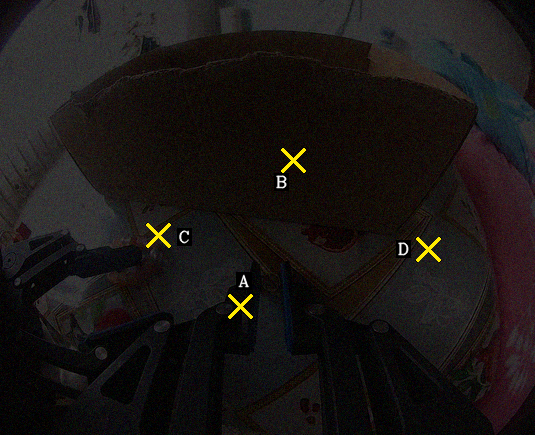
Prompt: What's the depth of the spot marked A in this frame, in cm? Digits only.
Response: 8.3

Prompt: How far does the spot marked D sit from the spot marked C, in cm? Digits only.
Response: 22.6

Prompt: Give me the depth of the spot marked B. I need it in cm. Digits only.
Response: 9.8

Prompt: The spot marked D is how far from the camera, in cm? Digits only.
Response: 12.8

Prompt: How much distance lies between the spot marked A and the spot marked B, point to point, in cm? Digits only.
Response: 7.2

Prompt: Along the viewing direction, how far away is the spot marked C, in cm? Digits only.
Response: 15.9

